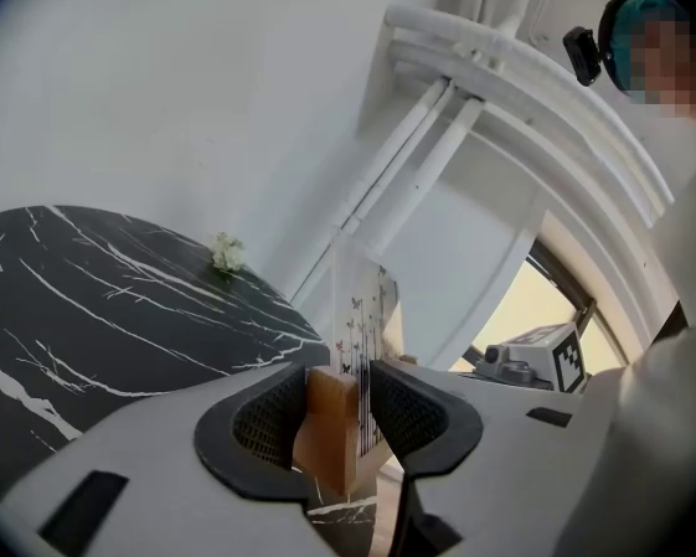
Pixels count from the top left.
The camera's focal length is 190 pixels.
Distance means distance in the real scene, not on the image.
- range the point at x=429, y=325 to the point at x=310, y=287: 59.1 cm
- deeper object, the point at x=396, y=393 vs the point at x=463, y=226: The point at x=463, y=226
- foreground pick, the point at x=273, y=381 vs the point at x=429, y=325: The point at x=273, y=381
